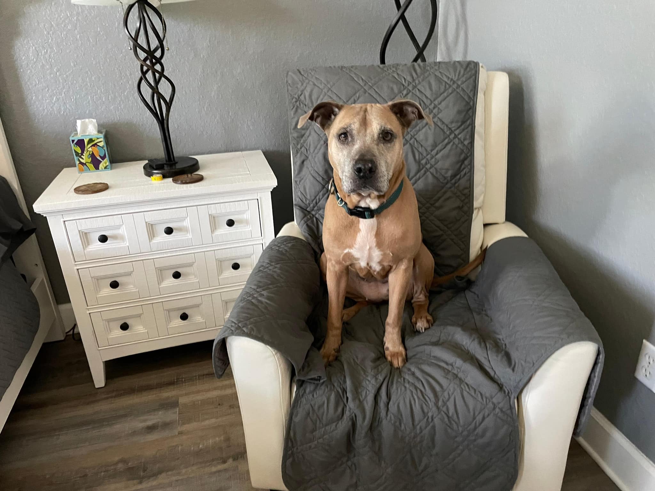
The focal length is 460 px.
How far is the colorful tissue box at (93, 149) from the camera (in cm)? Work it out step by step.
Edges: (88, 135), (93, 171)
Actual size ≈ 14.2 cm
Size in the image = √((93 − 88)² + (171 − 135)²) = 36 px
Distance from the camera = focal length × actual size / size in the image = 460 × 14.2 / 36 = 181.4 cm
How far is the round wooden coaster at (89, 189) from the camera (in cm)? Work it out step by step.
Edges: (73, 191), (108, 186)
Actual size ≈ 12.0 cm
Size in the image = √((108 − 73)² + (191 − 186)²) = 35 px
Distance from the camera = focal length × actual size / size in the image = 460 × 12.0 / 35 = 157.7 cm
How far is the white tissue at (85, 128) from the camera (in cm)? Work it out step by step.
Edges: (76, 127), (97, 127)
Actual size ≈ 8.3 cm
Size in the image = 97 − 76 = 21 px
Distance from the camera = focal length × actual size / size in the image = 460 × 8.3 / 21 = 181.8 cm
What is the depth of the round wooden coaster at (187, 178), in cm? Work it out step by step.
Edges: (172, 181), (203, 177)
Actual size ≈ 11.3 cm
Size in the image = √((203 − 172)² + (181 − 177)²) = 31 px
Distance from the camera = focal length × actual size / size in the image = 460 × 11.3 / 31 = 167.7 cm
